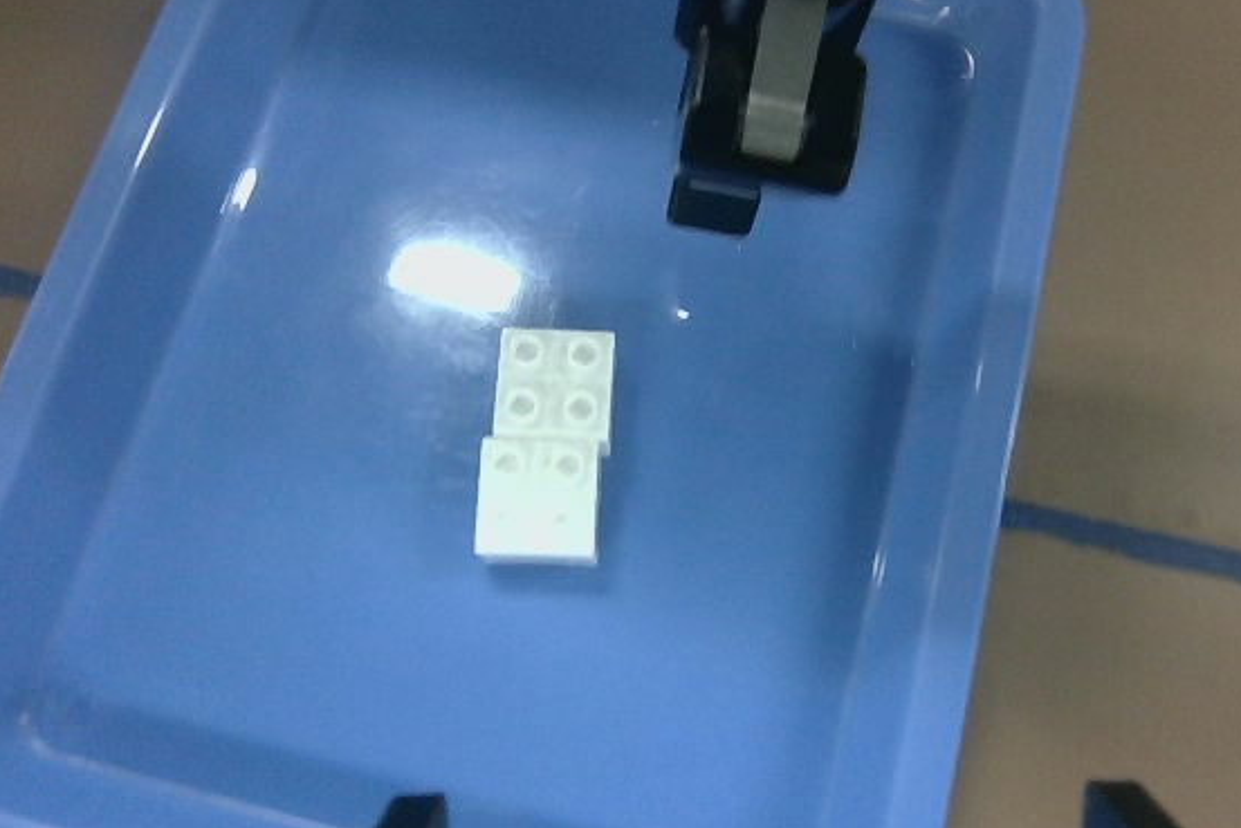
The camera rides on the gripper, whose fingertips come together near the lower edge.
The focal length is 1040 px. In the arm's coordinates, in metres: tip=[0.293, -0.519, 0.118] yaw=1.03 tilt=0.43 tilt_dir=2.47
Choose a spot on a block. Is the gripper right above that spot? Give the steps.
Block: pixel (535, 517)
Going straight down, the gripper lands at: (705, 797)
Offset right in the picture ≈ -0.045 m
Offset up in the picture ≈ 0.072 m
Picture right, in the arm's axes = (cos(yaw), sin(yaw)) = (cos(1.03), sin(1.03)) = (0.515, 0.857)
Picture up, in the arm's axes = (-sin(yaw), cos(yaw)) = (-0.857, 0.515)
Move = offset right × picture right + offset up × picture up = -0.045 × (0.515, 0.857) + 0.072 × (-0.857, 0.515) = (-0.085, -0.001) m
Target = tip + move = (0.293, -0.519) + (-0.085, -0.001) = (0.208, -0.520) m
Length of the move = √((-0.085)² + (-0.001)²) = 0.085 m
Lined up (within 0.02 m)? 0.085 ≥ 0.02, so no
